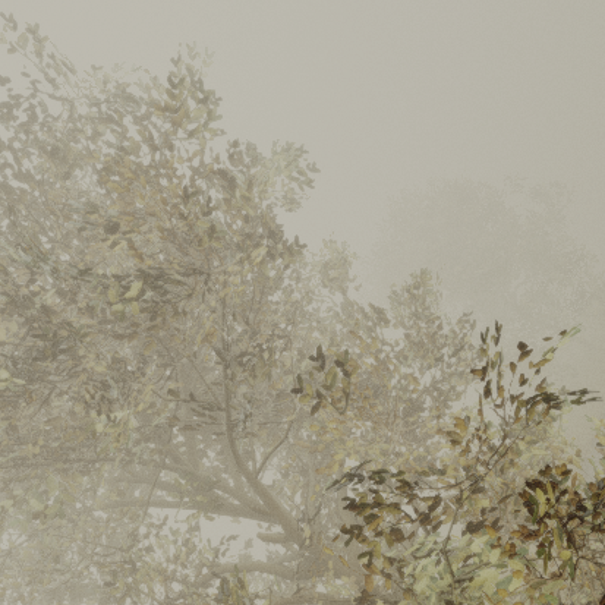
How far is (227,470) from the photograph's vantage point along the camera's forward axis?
8.49 m

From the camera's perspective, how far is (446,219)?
33145mm

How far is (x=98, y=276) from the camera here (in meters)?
4.31

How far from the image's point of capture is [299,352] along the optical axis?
8.24 m

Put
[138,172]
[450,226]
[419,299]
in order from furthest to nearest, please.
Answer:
1. [450,226]
2. [419,299]
3. [138,172]

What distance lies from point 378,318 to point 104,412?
525 centimetres

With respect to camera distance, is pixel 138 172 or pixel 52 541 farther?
pixel 52 541

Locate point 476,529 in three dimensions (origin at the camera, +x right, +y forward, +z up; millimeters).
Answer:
(1809, 4526, -2354)

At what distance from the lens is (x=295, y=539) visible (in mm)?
6616

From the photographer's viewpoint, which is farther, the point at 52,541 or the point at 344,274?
the point at 344,274

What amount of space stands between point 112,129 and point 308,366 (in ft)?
15.5

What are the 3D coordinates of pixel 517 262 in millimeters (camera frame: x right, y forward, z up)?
(13160, 28503, 2305)

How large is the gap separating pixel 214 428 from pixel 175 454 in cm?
75

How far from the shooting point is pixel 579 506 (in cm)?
298

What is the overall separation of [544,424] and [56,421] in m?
6.42

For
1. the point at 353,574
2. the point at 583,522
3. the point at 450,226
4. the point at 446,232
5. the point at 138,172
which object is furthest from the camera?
the point at 446,232

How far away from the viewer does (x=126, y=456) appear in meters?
6.55

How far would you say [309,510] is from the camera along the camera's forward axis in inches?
309

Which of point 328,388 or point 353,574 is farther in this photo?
point 353,574

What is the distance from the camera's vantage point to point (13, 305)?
15.9 ft

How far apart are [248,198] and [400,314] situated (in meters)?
5.27

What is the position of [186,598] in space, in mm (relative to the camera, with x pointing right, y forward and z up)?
(-1778, 6772, -4547)

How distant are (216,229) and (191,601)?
5264 mm
